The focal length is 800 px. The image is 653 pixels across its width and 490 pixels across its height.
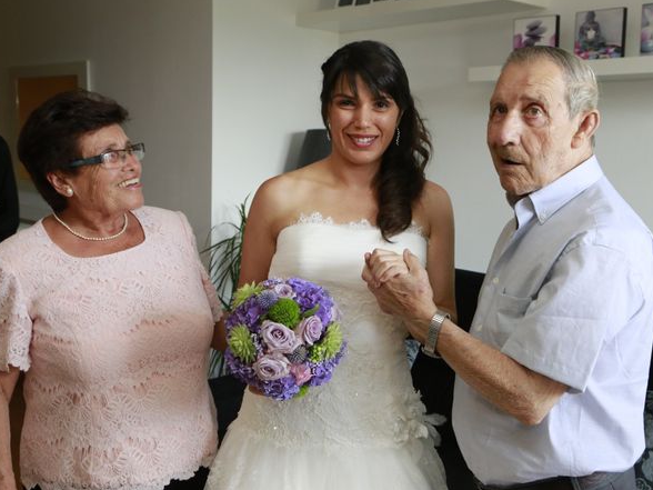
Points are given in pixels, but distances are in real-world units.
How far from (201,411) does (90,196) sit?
2.05ft

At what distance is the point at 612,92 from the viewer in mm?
3660

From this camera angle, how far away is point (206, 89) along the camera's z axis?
444 centimetres

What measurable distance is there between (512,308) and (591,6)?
97.0 inches

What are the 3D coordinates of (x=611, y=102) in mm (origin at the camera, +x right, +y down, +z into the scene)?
(1302, -650, 3672)

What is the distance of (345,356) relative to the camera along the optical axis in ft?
7.08

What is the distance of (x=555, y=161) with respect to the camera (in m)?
1.66

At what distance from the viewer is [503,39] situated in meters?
4.00

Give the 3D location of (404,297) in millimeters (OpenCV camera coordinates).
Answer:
(171, 114, 1755)

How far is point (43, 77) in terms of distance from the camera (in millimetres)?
5803

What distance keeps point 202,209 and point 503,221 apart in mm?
1683

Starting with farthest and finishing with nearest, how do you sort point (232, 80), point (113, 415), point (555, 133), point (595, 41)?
1. point (232, 80)
2. point (595, 41)
3. point (113, 415)
4. point (555, 133)

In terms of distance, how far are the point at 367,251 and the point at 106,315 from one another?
71cm

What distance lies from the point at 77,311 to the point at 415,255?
0.89m

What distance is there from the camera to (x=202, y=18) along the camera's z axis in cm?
442

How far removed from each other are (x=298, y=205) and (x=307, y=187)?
6 centimetres

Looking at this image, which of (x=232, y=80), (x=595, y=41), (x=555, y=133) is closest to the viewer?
(x=555, y=133)

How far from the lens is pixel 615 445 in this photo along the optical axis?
1.62m

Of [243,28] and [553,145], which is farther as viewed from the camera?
[243,28]

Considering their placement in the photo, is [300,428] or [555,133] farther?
[300,428]

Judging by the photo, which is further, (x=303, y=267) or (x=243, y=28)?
(x=243, y=28)

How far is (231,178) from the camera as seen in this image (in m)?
4.54

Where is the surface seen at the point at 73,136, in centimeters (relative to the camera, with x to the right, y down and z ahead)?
(-63, -27, 199)
